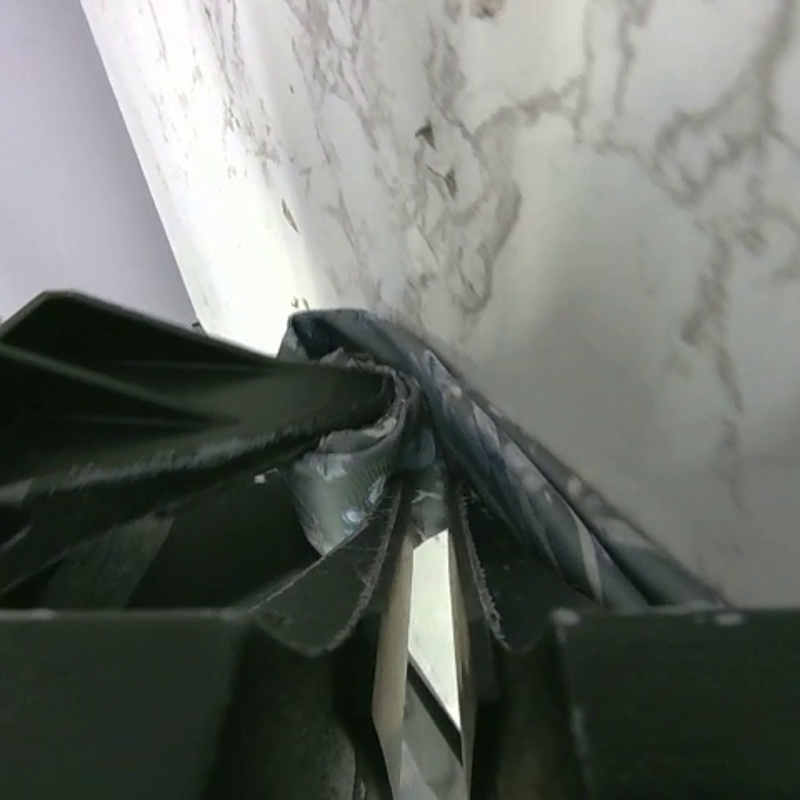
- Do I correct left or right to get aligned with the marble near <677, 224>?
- right
